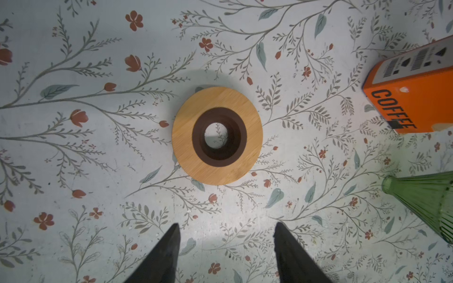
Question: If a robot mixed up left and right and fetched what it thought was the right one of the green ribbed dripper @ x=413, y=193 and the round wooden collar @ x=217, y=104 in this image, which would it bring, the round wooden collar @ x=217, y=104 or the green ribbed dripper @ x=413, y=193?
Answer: the round wooden collar

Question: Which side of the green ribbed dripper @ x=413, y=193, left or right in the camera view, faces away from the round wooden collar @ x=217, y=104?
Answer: right

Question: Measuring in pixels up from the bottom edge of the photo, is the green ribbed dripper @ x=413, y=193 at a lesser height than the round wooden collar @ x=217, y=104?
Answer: yes

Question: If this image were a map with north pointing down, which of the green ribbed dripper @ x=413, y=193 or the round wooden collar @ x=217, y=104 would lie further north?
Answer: the green ribbed dripper

